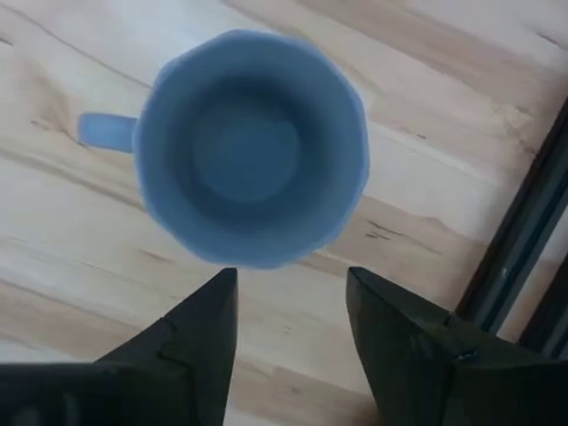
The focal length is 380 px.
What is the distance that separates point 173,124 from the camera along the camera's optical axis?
0.169 metres

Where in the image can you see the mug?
(249, 147)

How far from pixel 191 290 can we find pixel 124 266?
0.046 m

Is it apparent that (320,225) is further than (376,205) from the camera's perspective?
No

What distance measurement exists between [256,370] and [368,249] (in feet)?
0.378

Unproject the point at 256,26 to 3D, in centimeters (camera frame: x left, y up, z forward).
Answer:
(1.7, 11.1, 22.7)

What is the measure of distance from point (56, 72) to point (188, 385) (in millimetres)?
230

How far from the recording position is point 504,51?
0.249m

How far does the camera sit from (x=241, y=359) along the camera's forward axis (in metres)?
0.263

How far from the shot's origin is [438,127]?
0.252 m

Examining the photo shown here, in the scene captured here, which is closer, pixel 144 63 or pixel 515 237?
pixel 144 63

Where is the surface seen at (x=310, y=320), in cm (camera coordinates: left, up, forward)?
(-1.8, -7.3, 26.4)

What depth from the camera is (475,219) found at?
26.6 cm

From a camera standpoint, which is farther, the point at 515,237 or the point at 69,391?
the point at 515,237

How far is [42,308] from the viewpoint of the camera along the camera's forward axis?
0.788ft

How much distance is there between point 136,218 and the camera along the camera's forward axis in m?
0.238

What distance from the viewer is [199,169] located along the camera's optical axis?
230mm

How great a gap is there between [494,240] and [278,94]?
17.7 cm
